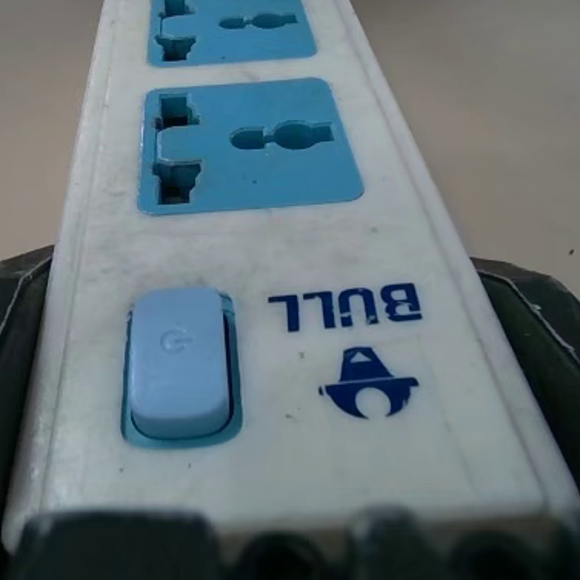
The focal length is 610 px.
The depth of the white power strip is 3 inches.
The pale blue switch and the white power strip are 1 inch apart.
